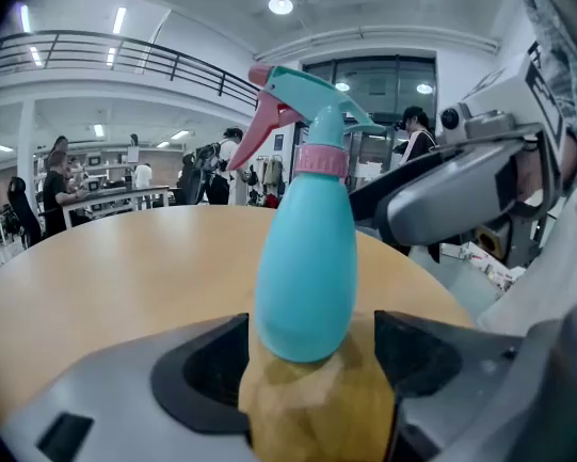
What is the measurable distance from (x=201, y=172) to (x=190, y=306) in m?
1.64

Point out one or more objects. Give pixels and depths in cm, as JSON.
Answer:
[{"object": "pink trigger", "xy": [256, 132], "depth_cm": 12.2}]

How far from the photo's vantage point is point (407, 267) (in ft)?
0.78

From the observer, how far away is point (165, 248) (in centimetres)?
26.0

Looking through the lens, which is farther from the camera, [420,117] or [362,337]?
[420,117]

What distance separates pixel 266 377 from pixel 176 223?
0.44 meters

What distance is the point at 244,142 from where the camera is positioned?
0.411ft

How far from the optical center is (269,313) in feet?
0.28

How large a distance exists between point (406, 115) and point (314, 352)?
1636 mm

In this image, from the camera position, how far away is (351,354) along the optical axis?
0.335 ft

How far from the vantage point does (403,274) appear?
215 mm

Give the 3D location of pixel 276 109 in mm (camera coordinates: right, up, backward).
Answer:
(-12, 99, -115)

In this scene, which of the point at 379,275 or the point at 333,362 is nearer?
the point at 333,362

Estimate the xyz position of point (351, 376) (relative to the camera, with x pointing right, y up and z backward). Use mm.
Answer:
(42, -103, -84)

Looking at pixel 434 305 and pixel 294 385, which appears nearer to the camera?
pixel 294 385

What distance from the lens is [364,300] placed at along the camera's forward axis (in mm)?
167

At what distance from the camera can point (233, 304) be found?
15.5cm
